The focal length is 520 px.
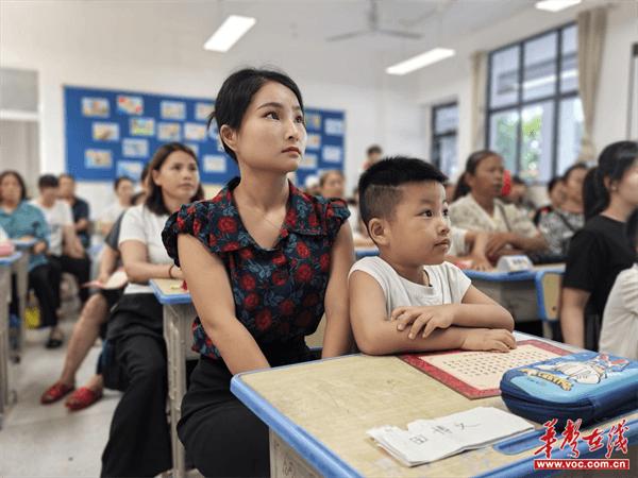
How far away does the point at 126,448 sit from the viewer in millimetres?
1564

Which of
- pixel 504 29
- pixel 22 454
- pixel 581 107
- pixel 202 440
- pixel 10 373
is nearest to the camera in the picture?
pixel 202 440

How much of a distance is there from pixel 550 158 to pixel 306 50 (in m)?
3.75

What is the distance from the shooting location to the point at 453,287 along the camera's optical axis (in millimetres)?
1194

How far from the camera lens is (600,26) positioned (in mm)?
5770

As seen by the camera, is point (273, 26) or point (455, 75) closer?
point (273, 26)

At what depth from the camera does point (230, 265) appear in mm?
1127

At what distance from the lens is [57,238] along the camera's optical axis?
4594 millimetres

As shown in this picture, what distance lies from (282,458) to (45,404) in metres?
2.27

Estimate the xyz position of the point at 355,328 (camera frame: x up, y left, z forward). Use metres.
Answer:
(-0.17, -0.07, 1.01)

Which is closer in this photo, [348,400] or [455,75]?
[348,400]

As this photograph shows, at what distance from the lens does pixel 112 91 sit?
680 cm

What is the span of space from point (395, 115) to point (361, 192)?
26.2 feet

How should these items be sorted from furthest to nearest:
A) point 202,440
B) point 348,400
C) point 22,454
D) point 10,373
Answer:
point 10,373
point 22,454
point 202,440
point 348,400

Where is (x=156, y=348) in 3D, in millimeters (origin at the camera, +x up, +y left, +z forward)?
(-394, 581, 1865)

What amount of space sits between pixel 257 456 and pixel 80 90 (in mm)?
6740

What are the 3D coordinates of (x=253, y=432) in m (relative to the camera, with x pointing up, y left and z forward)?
(-0.38, 0.13, 1.03)

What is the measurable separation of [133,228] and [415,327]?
1565 millimetres

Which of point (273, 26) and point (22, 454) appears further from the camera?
point (273, 26)

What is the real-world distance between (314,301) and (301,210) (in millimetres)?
210

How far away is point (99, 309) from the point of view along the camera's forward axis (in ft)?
8.55

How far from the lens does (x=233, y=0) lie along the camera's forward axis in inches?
186

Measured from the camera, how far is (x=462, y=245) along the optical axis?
2531 millimetres
